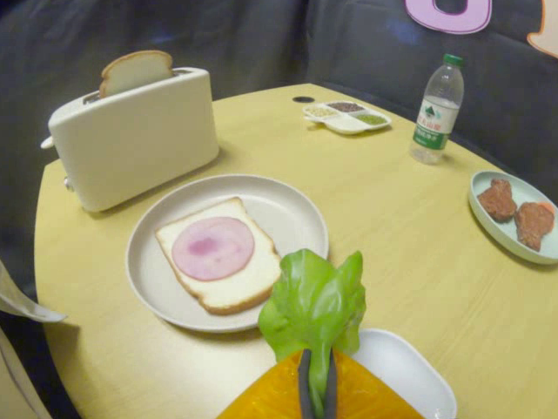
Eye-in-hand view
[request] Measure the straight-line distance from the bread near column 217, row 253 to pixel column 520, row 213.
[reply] ~42.4 centimeters
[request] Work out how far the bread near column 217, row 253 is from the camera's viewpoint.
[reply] The camera is 27.0 centimeters from the bread near column 217, row 253.
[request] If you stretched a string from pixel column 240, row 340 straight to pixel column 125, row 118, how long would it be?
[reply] Estimated: 30.2 centimeters.
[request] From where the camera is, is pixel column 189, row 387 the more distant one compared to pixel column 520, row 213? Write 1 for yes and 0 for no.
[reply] 0
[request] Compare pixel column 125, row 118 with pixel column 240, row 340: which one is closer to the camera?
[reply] That would be pixel column 240, row 340.
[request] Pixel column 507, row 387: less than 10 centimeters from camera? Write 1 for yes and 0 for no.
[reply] 0
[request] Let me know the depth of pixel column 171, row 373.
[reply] Approximately 19.6 centimeters.
